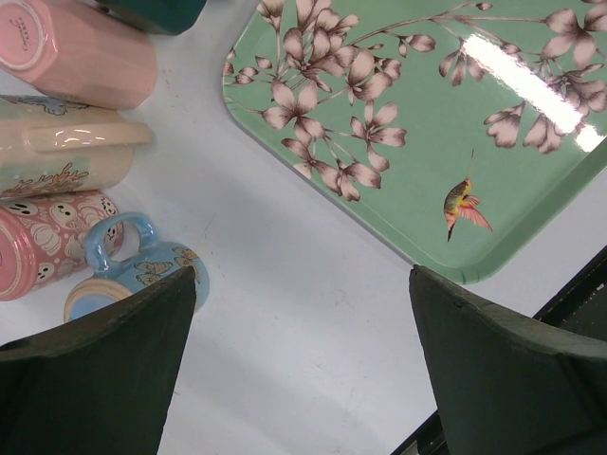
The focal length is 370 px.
What horizontal direction, left or right, takes the tray at (446, 118) to the mug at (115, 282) in this picture?
(A) right
(B) left
-> (B) left
From the tray at (446, 118), which vertical direction in the image leads to the mug? Choose up or down.
(A) up
(B) down
-> (B) down
Which horizontal direction does the tray at (446, 118) take toward the handle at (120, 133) in this image, right or left?
(A) left
(B) right
-> (A) left
i'm wondering: would 20 in forward take the fingertips past the handle?
(A) No
(B) Yes
-> (B) Yes
